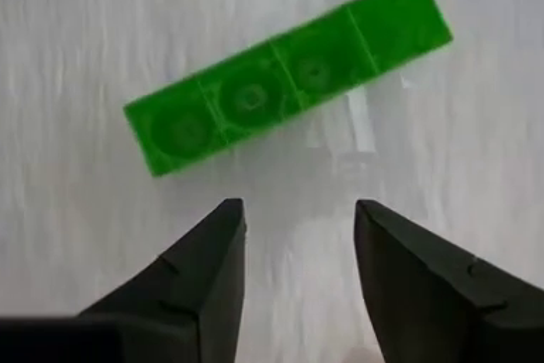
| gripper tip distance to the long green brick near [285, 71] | 8.3 cm |
